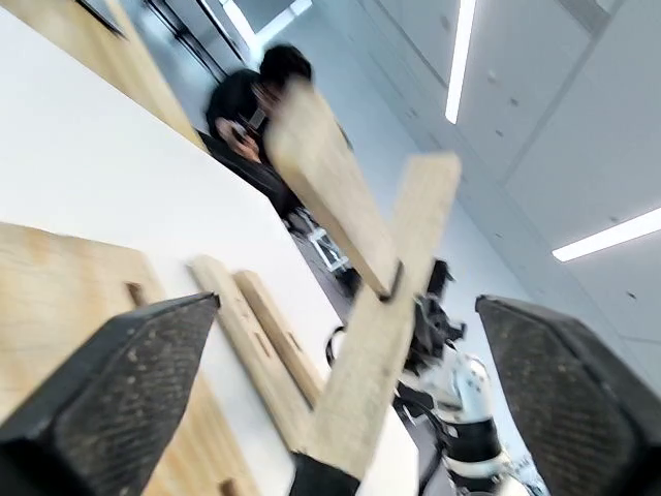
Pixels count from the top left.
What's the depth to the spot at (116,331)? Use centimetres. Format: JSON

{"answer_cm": 6.1}

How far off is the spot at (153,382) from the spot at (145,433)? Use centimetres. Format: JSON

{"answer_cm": 1.0}

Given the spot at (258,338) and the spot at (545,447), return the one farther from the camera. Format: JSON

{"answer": "spot at (258,338)"}

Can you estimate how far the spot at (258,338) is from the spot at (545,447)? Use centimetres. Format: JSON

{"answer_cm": 31.8}

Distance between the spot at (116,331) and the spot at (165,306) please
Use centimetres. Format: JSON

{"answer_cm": 1.5}

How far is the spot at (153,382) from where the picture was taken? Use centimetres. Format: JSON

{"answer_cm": 6.5}

